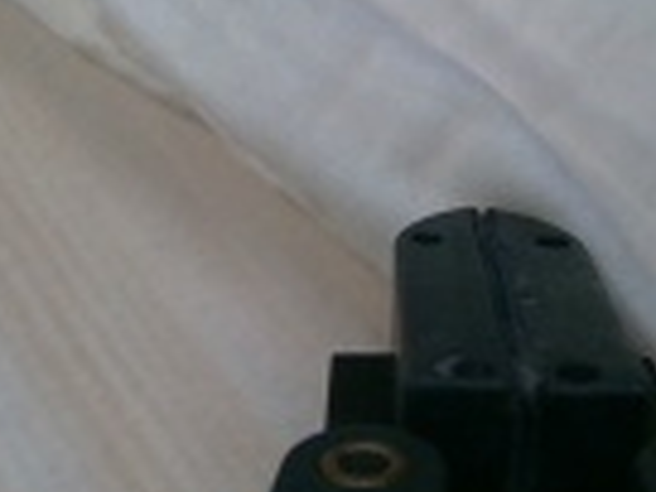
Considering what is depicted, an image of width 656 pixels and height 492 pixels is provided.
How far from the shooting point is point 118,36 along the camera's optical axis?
13.7 centimetres

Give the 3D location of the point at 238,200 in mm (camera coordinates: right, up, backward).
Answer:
(-10, 6, -126)

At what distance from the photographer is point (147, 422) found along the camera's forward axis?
0.115 m

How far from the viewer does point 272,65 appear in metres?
0.121

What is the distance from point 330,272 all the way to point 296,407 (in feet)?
0.050

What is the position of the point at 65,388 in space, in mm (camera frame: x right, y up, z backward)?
(-29, -16, -118)

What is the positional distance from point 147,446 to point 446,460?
0.156 ft

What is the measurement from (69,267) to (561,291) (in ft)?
0.204

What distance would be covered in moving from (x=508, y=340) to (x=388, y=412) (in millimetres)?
11

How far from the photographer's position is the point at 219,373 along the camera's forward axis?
0.383 feet

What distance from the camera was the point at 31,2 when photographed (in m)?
0.141

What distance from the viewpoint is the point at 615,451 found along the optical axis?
0.241ft

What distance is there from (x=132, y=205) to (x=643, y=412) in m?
0.072

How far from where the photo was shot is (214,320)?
0.392 ft

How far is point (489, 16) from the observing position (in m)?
0.118

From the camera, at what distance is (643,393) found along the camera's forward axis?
73mm

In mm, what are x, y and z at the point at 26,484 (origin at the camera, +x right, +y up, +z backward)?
(-32, -25, -113)
